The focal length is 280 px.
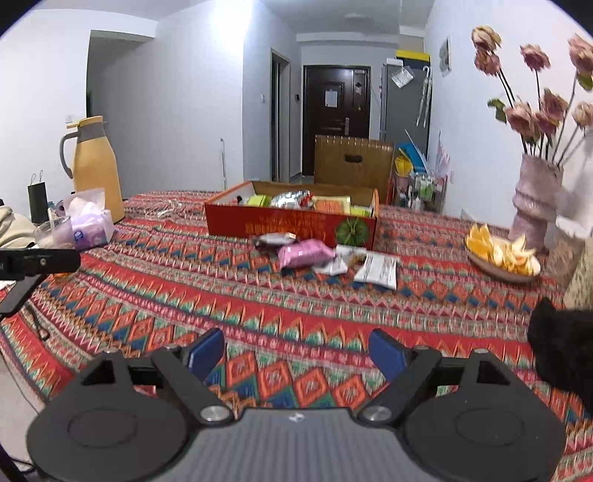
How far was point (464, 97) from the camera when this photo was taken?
4.172 feet

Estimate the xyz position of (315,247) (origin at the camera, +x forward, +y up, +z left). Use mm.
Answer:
(425, 31, -28)

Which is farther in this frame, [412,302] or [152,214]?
[152,214]

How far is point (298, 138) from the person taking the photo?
4450mm

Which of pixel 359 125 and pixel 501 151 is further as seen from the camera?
pixel 359 125

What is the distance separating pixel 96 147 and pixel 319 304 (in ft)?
2.217

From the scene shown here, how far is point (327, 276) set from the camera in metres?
0.402

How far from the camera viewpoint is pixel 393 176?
99.17 inches

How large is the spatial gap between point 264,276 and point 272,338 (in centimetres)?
13.0

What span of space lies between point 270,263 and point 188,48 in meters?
3.327

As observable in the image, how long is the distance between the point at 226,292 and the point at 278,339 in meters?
0.114

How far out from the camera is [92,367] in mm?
66

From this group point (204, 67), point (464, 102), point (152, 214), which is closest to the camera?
point (152, 214)

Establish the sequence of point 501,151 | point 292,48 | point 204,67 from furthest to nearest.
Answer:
point 292,48
point 204,67
point 501,151

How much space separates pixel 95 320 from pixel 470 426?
1.305ft

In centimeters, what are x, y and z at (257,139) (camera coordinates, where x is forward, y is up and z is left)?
(302.5, 152.5, 48.6)

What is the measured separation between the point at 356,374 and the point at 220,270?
261 millimetres

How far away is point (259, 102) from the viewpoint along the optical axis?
2.856m

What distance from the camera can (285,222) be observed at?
1.567ft

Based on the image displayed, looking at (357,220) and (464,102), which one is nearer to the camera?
(357,220)

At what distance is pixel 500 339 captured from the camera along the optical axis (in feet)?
0.877

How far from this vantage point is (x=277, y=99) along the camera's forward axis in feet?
11.305

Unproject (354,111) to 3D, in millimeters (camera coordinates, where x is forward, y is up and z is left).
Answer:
(4068, 2646, -966)
